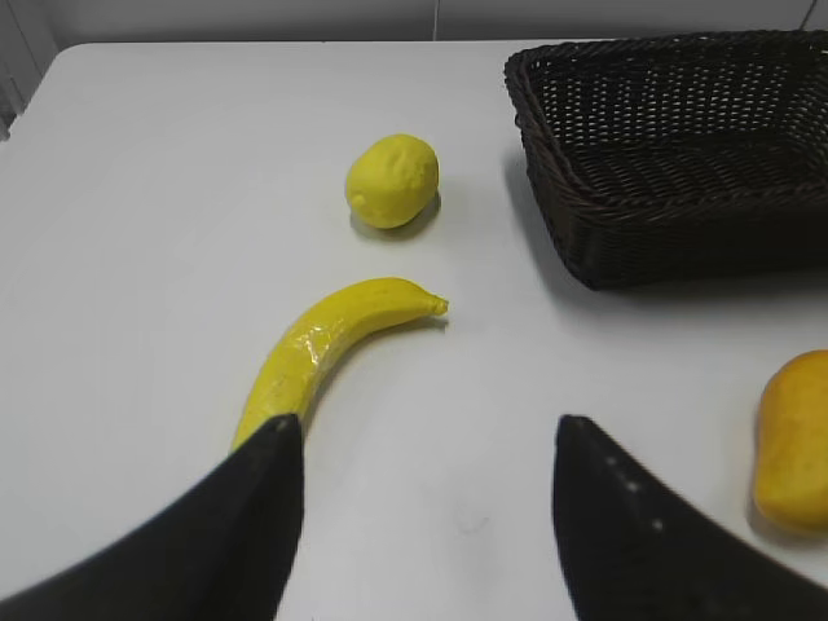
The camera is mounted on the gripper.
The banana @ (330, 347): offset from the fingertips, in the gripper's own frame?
2.2 in left, 3.7 in down, 9.8 in forward
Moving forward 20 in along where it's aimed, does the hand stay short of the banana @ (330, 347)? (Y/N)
N
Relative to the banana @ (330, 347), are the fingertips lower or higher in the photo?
lower
